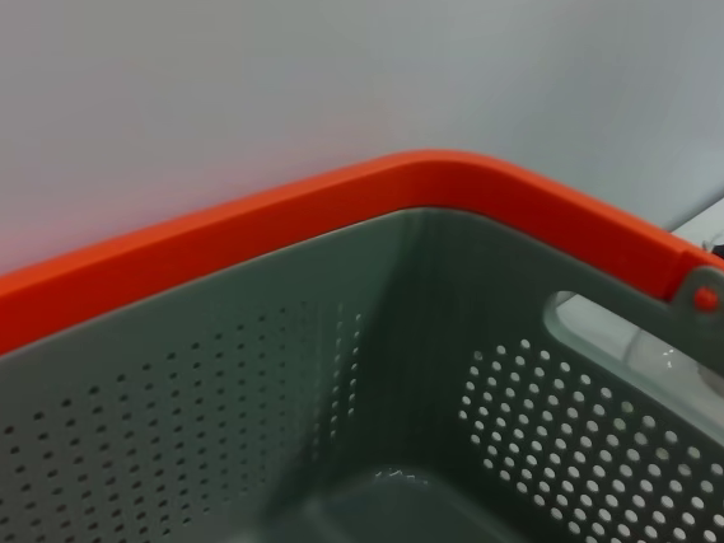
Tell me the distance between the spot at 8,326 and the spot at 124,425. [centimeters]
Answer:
7.1 centimetres
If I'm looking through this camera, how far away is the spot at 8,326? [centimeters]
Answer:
24.4 centimetres
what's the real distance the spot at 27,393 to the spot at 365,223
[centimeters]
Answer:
14.6 centimetres
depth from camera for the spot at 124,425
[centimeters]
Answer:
29.8 centimetres
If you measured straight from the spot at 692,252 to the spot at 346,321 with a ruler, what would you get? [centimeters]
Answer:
14.7 centimetres
